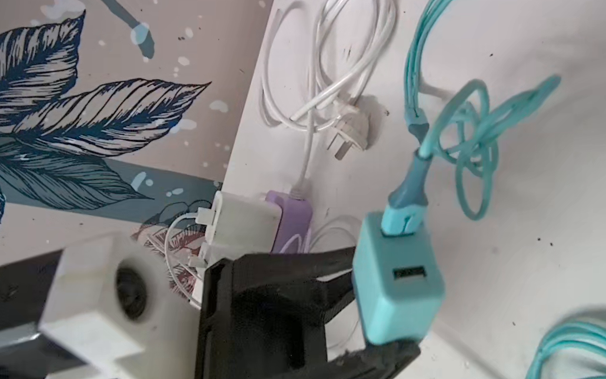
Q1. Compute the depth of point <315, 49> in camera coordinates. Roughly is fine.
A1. Around 0.43 m.

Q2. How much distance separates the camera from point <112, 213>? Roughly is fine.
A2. Around 0.66 m.

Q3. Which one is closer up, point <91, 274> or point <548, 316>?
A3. Point <91, 274>.

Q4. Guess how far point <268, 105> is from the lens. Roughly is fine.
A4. Around 0.55 m.

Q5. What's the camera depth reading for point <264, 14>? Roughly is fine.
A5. Around 0.67 m.

